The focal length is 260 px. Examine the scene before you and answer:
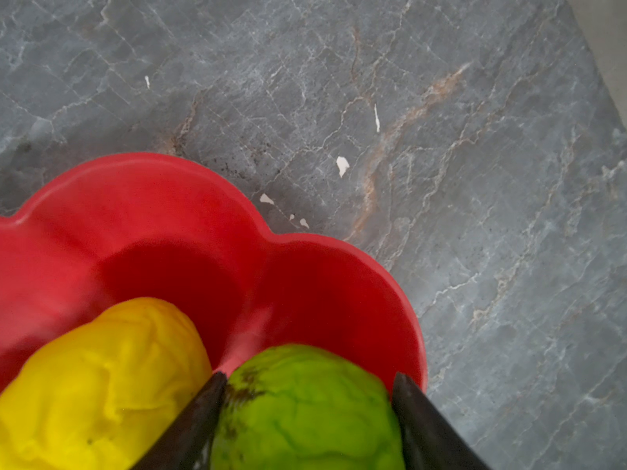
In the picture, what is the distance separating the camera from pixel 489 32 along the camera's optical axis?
0.547ft

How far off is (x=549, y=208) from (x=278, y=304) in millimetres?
180

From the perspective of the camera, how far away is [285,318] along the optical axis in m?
0.13

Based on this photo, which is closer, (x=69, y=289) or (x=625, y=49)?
(x=69, y=289)

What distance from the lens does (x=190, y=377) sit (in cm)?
10.2

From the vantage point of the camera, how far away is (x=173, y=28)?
14.4 centimetres

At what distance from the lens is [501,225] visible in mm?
165

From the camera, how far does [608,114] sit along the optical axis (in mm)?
176

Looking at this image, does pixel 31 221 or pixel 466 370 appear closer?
pixel 31 221

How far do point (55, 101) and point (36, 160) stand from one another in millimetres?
30

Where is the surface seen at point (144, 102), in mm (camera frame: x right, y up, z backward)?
(-91, 67, -142)

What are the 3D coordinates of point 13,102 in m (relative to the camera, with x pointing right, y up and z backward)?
(-0.154, 0.064, -0.134)

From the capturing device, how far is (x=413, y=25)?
16.1 cm

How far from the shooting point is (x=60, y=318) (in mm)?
124

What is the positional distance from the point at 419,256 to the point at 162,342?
137 mm

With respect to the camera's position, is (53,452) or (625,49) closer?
(53,452)

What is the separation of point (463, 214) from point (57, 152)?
0.750ft

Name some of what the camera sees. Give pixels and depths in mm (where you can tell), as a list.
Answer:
- green ball [307,411]
- yellow ball [95,386]: 83 mm
- red flower-shaped dish [136,211]: 107 mm
